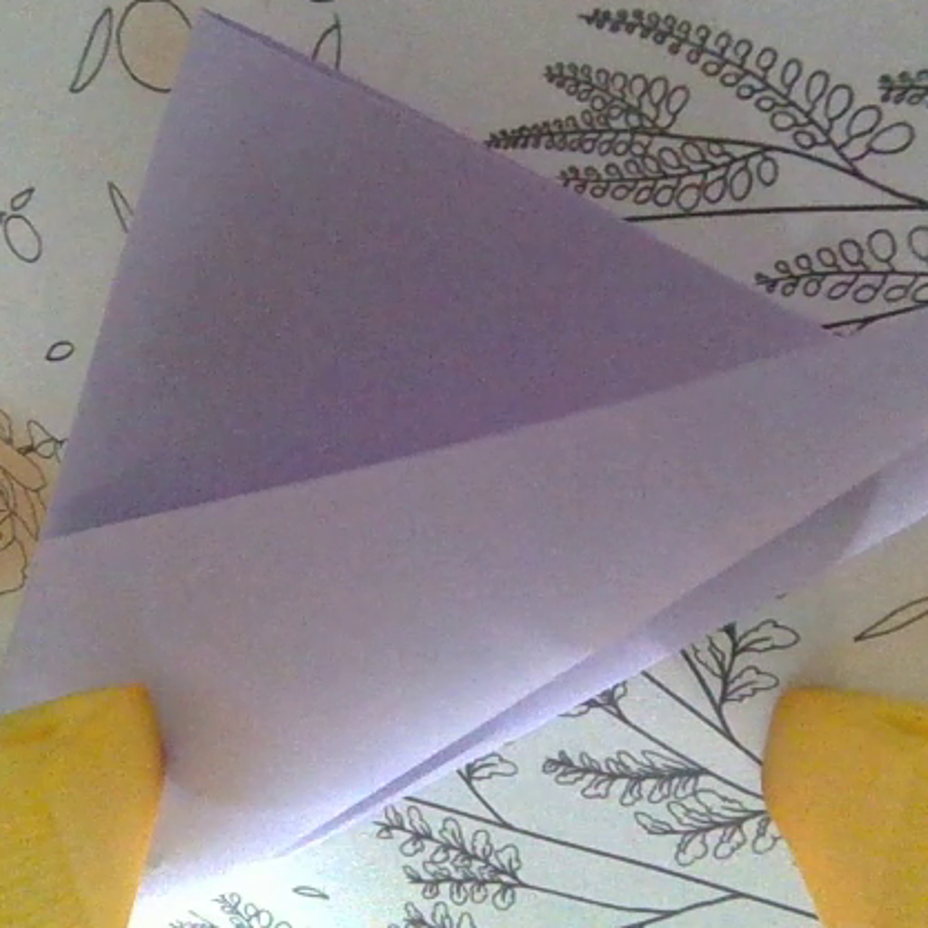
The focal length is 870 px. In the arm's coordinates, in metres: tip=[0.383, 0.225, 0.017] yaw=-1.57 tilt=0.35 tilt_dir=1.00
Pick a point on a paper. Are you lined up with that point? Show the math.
Paper: pixel (430, 450)
Spot straight below the gripper: (476, 724)
Offset right in the picture ≈ -0.003 m
Offset up in the picture ≈ 0.031 m
Picture right, in the arm's axes = (cos(yaw), sin(yaw)) = (cos(-1.57), sin(-1.57)) = (0.001, -1.000)
Picture up, in the arm's axes = (-sin(yaw), cos(yaw)) = (1.000, 0.001)
Move = offset right × picture right + offset up × picture up = -0.003 × (0.001, -1.000) + 0.031 × (1.000, 0.001) = (0.031, 0.003) m
Goal = tip + move = (0.383, 0.225) + (0.031, 0.003) = (0.414, 0.228) m
Length of the move = √(0.031² + 0.003²) = 0.031 m
Lined up (within 0.02 m)? 0.031 ≥ 0.02, so no
